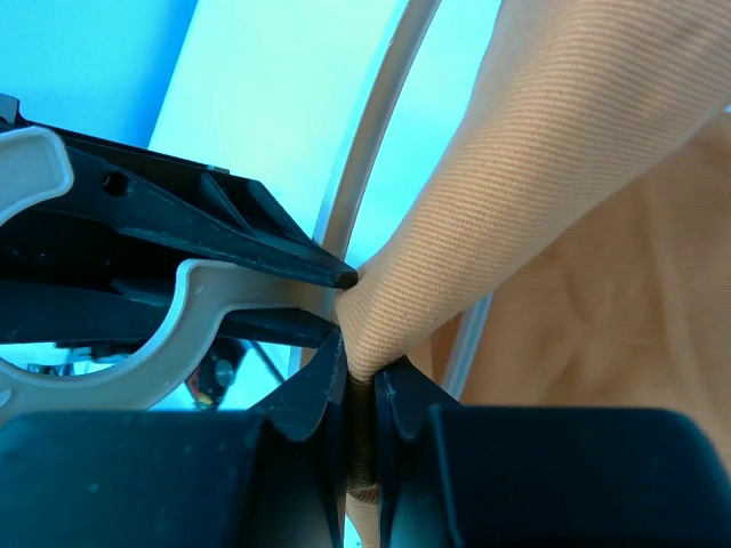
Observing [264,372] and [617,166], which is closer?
[617,166]

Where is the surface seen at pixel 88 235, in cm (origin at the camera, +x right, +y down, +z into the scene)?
(-9.4, -1.3, 15.4)

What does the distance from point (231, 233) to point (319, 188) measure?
0.938ft

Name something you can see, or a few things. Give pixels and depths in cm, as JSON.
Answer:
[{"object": "trousers", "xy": [537, 148], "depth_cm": 10.1}]

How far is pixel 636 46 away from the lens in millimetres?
89

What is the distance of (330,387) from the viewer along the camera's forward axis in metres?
0.091

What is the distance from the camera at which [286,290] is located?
0.159m

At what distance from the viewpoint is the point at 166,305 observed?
0.483 ft

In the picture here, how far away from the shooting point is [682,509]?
0.029 metres

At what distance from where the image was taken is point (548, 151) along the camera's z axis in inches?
3.97

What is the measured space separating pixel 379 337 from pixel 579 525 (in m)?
0.081

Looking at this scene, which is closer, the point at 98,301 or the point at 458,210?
the point at 458,210

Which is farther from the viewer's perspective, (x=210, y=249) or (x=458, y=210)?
(x=210, y=249)

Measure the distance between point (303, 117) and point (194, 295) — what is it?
1.126ft

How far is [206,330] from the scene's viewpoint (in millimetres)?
136

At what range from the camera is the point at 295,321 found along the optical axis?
0.153 meters

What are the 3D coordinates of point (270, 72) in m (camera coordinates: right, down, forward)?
(-0.096, -0.211, 0.473)
